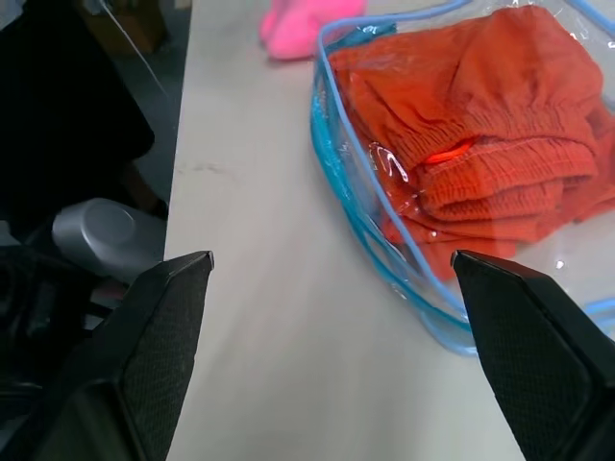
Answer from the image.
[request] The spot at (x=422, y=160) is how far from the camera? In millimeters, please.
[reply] 214 mm.
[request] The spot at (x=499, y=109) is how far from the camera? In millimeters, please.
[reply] 220 mm.
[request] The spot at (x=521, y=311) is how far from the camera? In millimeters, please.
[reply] 72 mm.
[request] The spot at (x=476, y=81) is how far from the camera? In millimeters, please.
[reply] 233 mm.
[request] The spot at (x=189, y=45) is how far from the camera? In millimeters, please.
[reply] 416 mm.
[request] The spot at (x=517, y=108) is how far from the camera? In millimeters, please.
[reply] 219 mm.
